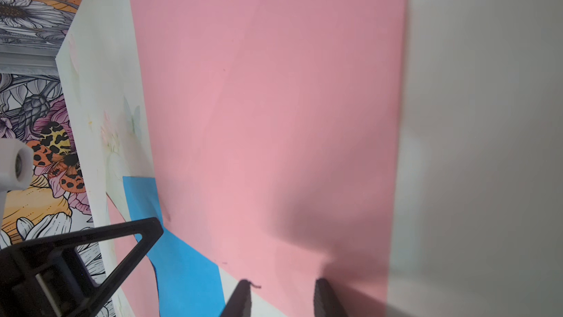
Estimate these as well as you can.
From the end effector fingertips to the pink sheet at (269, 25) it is 9.6 cm.
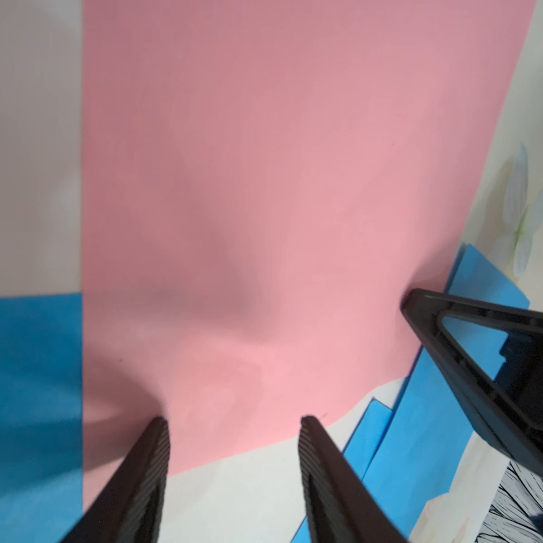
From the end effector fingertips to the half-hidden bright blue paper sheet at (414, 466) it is 20.5 cm.
